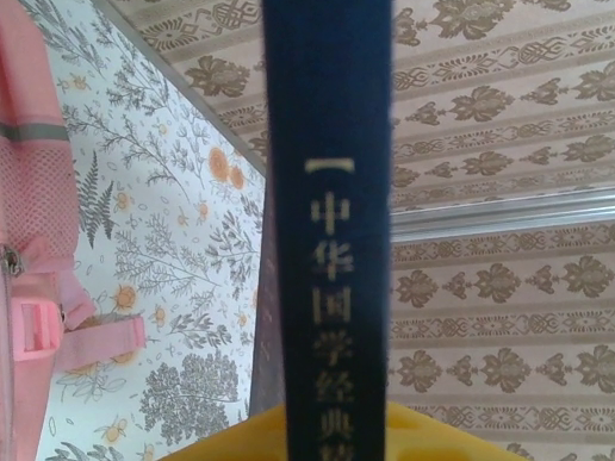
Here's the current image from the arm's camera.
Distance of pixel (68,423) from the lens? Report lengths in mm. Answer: about 324 mm
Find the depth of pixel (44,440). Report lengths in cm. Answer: about 30.5 cm
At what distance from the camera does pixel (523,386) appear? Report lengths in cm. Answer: about 67.0 cm
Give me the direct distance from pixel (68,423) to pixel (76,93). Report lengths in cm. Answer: about 24.5 cm
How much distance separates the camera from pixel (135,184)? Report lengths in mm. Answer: about 416 mm
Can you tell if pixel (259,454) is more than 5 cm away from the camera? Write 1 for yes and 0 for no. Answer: 1
